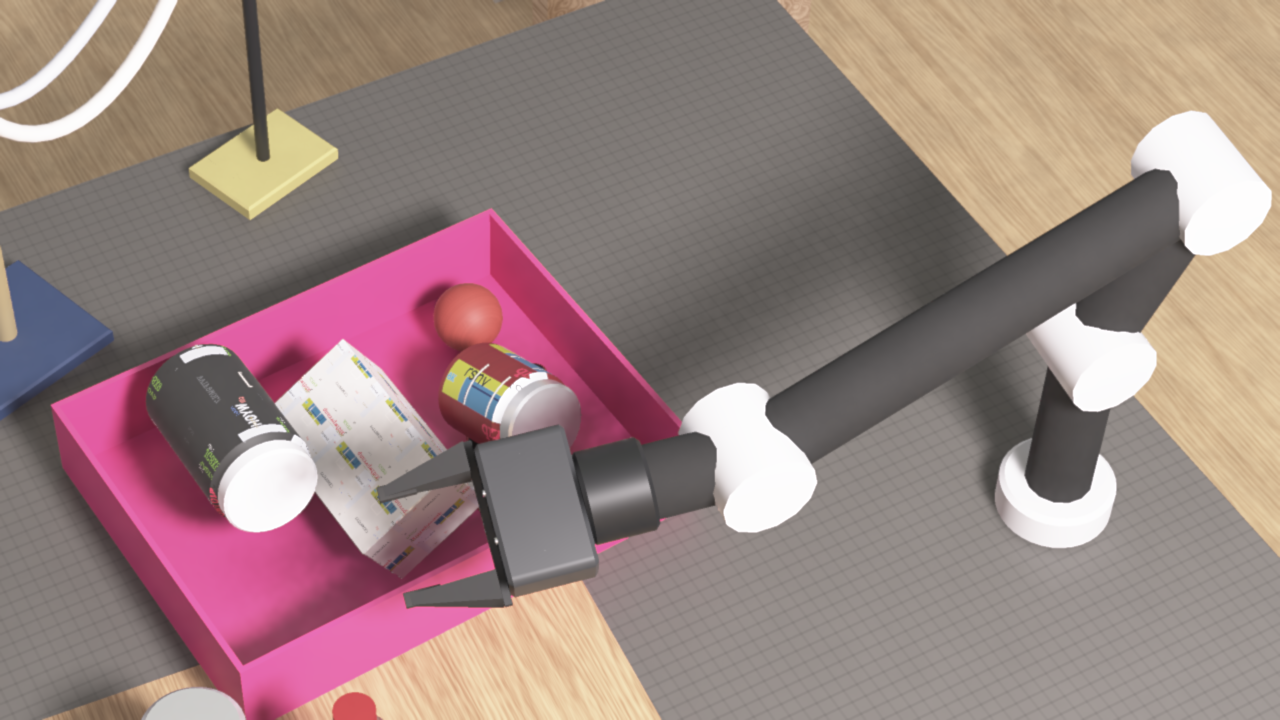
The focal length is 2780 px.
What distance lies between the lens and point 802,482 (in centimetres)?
189.7

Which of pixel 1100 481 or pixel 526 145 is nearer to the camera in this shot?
pixel 1100 481

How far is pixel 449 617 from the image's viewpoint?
2.092 meters

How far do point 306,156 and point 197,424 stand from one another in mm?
410

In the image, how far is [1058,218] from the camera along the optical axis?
144.16 inches

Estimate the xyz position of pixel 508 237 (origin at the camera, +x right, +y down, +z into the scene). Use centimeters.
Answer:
(-10.8, -10.0, 228.1)

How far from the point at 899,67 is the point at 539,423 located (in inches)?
71.99

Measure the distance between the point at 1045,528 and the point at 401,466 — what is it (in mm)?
501

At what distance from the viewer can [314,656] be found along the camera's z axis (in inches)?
79.51

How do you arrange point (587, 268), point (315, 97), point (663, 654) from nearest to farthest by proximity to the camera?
point (663, 654) < point (587, 268) < point (315, 97)

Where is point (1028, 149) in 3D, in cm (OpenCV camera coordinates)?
(52.3, -28.4, 374.8)

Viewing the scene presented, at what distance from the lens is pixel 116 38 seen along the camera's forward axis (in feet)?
12.575

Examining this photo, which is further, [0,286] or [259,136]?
[259,136]

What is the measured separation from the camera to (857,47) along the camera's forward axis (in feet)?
12.709

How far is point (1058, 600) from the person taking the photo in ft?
7.029

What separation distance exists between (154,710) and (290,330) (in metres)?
0.426

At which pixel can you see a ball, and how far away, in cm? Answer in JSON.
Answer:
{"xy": [467, 316], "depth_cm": 224.7}

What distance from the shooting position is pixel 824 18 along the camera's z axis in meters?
3.912
